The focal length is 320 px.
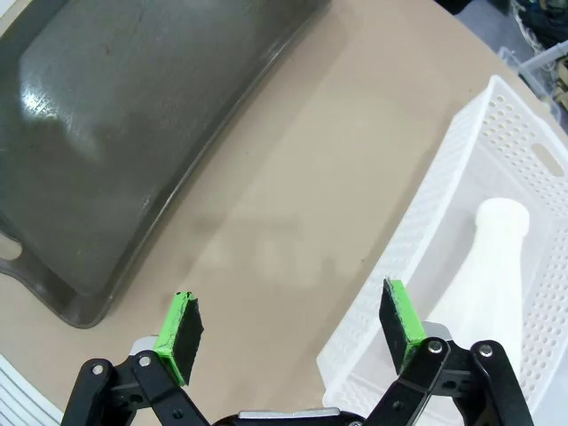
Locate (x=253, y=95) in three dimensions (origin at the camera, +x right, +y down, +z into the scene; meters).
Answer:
(-0.026, -0.106, 0.253)

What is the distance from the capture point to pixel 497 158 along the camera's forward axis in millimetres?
283

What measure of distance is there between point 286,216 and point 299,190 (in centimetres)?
2.4

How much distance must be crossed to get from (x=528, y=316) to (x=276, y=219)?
0.945 ft

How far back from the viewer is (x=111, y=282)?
22.2cm

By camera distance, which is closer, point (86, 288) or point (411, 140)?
point (86, 288)

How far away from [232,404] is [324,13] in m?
0.367

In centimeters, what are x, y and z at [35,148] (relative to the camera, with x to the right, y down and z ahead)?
(-22.0, -6.5, 21.7)

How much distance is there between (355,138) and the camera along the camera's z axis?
260 millimetres

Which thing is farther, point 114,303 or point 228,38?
point 228,38

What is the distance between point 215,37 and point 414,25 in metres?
0.214

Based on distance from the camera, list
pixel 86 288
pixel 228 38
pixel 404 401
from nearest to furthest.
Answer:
pixel 404 401 < pixel 86 288 < pixel 228 38

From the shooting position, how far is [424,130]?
271 mm

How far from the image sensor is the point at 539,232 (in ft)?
0.945

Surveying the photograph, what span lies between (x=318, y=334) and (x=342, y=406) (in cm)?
7.3

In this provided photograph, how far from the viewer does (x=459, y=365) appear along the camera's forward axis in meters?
0.085

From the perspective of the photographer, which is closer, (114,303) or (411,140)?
(114,303)

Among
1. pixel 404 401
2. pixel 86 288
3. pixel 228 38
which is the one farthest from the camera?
pixel 228 38

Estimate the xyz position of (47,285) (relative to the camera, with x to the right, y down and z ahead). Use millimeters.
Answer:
(-192, 51, 206)

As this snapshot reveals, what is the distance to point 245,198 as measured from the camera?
24.5 centimetres

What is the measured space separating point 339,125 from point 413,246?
4.75 inches

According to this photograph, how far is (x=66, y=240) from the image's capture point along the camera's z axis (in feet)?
0.720

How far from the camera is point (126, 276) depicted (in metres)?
0.227
